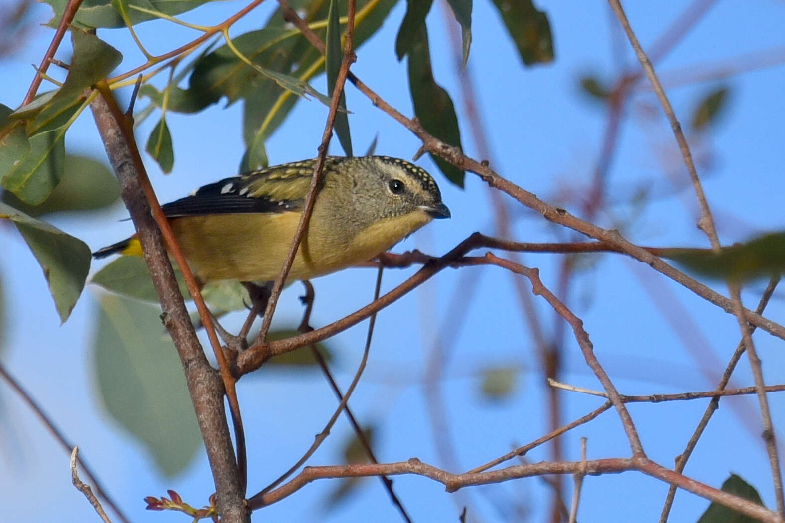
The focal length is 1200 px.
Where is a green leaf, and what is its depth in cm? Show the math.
Pixel: (145, 382)
Opposite edges: (109, 295), (180, 471)
Size in the image = √((180 − 109)² + (471 − 295)²) = 190 px
Actual size ≈ 5.5 cm
Depth = focal length × actual size / size in the image = 1200 × 5.5 / 190 = 34.7 cm
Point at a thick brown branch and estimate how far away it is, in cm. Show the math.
Pixel: (175, 313)
Opposite edges: (99, 96), (244, 520)
Size in the image = √((244 − 99)² + (520 − 96)²) = 448 px
Actual size ≈ 10.6 cm
Depth = focal length × actual size / size in the image = 1200 × 10.6 / 448 = 28.4 cm
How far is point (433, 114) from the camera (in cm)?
36.9
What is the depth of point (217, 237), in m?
0.384
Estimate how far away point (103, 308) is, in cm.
35.6
